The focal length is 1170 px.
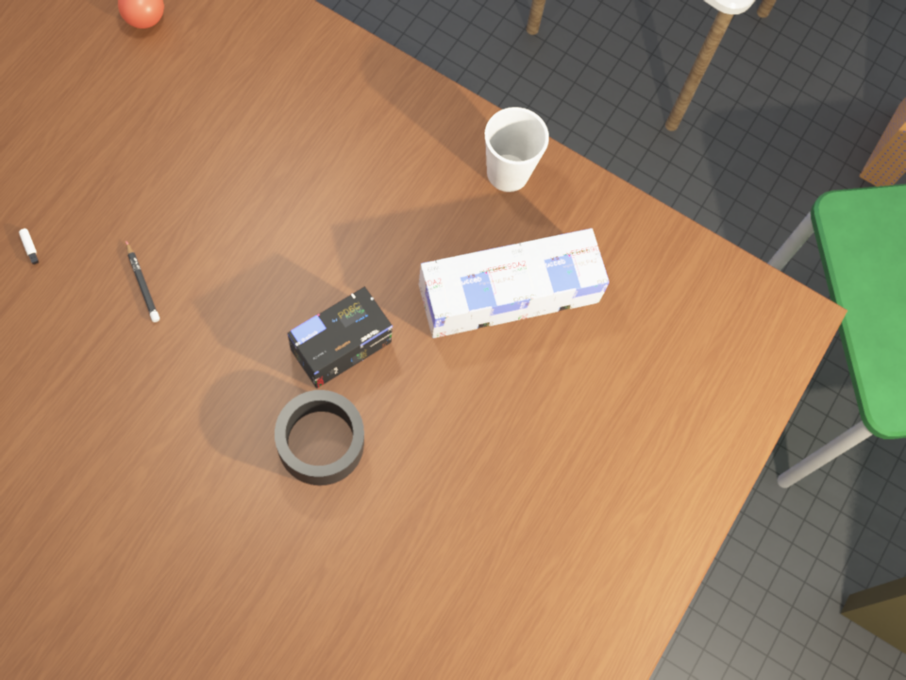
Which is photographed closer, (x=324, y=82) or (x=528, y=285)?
(x=528, y=285)

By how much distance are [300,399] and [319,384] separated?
0.169 ft

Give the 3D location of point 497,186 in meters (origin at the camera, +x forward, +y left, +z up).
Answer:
(1.479, -0.057, 0.193)

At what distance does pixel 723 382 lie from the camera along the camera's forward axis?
1.421 m

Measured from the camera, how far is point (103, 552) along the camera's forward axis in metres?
1.303

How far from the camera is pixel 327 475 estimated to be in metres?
1.301

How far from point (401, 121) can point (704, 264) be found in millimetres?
427

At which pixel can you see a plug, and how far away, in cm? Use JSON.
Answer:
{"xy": [28, 246], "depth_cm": 140.5}

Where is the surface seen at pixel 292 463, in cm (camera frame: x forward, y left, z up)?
(130.3, 17.9, -13.7)

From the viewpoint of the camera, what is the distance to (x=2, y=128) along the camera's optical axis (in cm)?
146.5

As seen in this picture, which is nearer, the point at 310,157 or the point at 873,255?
the point at 310,157

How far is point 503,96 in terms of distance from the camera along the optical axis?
2.564 meters

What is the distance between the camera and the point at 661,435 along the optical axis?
1.393m

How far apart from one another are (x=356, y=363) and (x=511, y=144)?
1.129 feet

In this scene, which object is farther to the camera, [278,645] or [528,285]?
[528,285]

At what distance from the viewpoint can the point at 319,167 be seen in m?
1.478

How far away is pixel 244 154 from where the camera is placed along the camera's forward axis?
1.477 metres

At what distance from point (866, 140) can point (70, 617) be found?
2012mm
